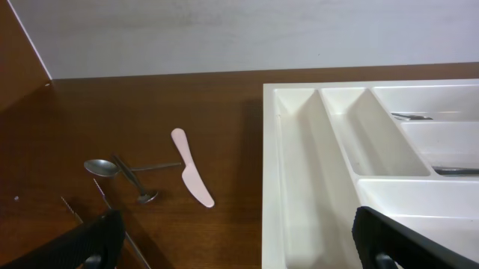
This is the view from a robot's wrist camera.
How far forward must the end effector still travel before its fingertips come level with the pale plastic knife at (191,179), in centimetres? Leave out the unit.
19.2
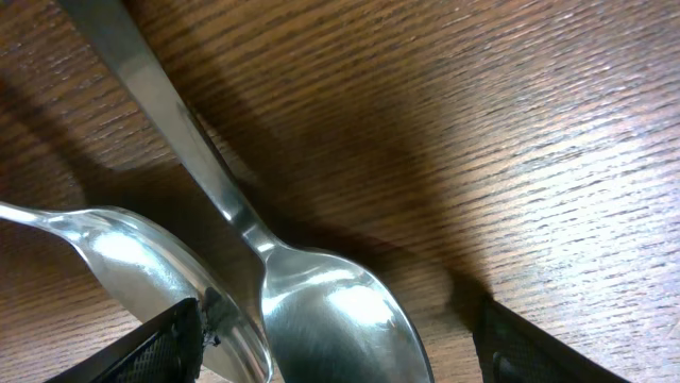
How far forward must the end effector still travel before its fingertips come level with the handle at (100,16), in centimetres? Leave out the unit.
0.8
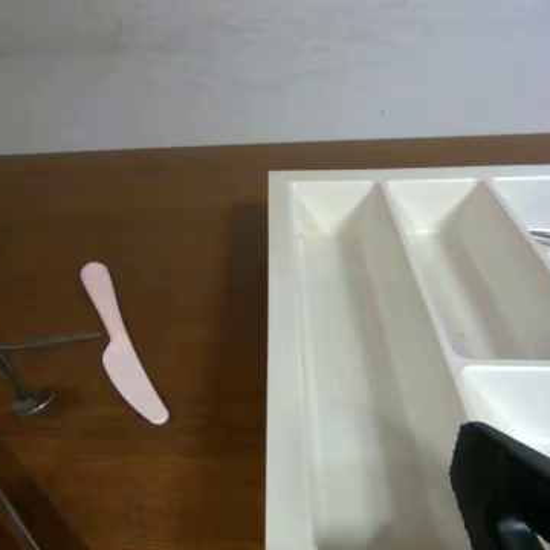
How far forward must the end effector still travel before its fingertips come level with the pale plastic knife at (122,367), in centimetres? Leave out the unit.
19.2
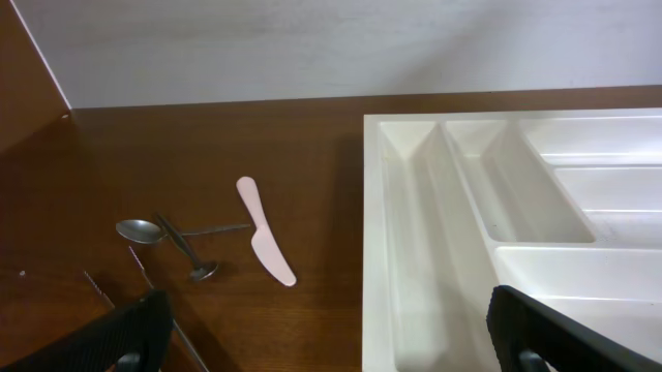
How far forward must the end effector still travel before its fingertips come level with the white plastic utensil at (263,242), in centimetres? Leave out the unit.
19.9
